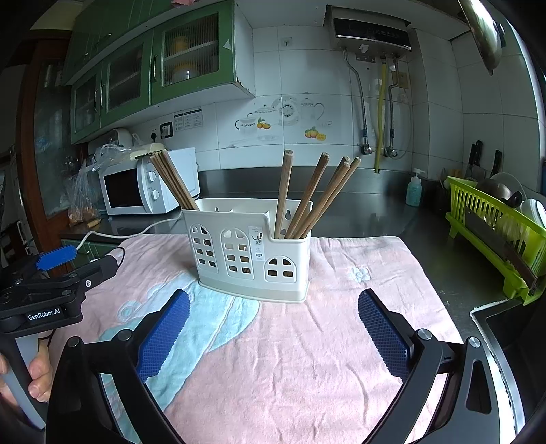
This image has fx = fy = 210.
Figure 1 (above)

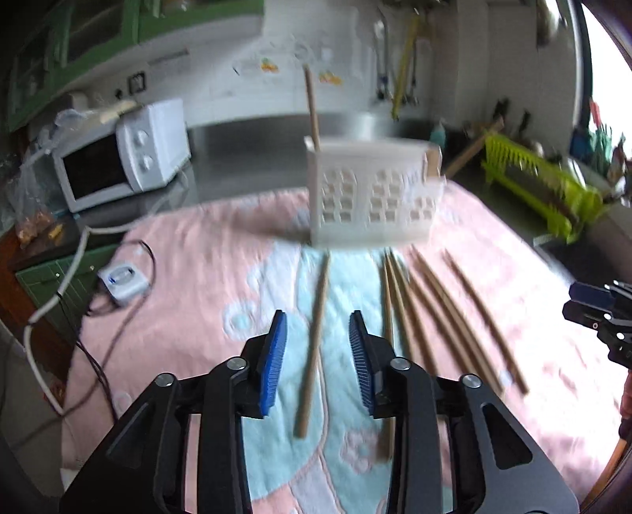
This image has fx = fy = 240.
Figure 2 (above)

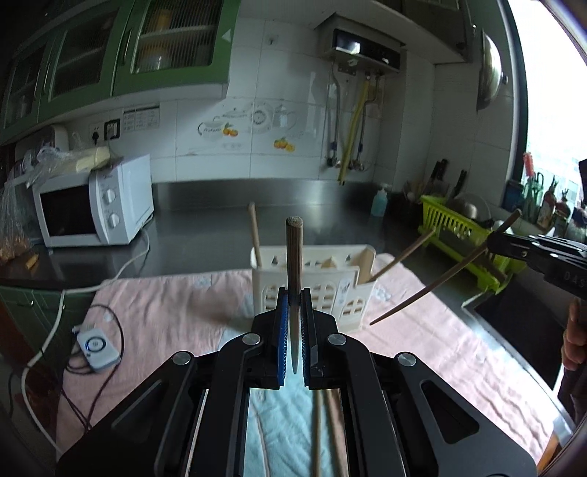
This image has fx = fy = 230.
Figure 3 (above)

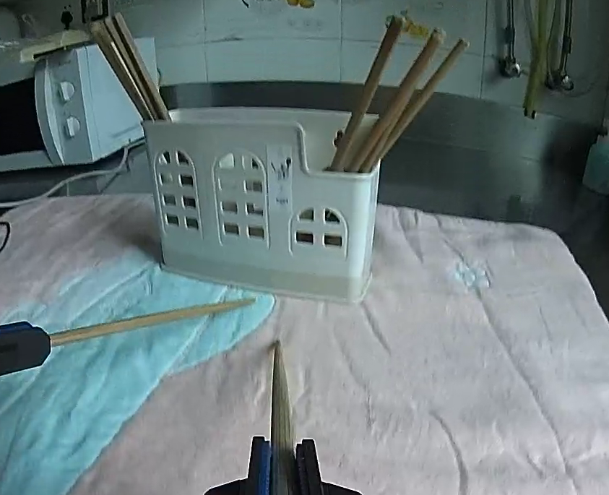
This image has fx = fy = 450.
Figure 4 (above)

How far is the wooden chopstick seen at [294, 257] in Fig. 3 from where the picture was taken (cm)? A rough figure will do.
11
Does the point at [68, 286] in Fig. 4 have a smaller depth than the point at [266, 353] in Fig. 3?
no
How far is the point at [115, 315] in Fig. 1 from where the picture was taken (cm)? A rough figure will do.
27
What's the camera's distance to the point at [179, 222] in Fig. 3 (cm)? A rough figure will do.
76
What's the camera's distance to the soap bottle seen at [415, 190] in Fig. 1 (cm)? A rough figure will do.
73
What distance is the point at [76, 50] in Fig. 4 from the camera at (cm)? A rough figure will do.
70
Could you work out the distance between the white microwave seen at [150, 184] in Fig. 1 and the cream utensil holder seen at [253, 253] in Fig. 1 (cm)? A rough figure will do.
65
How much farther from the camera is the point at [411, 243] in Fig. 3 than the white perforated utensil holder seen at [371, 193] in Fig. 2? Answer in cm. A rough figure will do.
50
